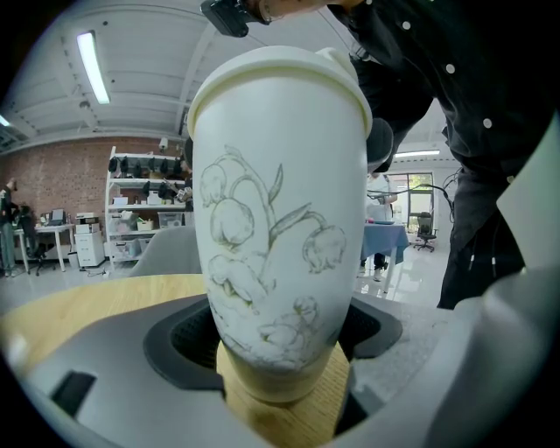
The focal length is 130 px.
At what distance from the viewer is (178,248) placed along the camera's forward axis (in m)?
0.49

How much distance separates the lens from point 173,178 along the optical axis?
75.58 inches

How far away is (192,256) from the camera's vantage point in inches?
20.05

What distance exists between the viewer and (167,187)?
6.061 ft
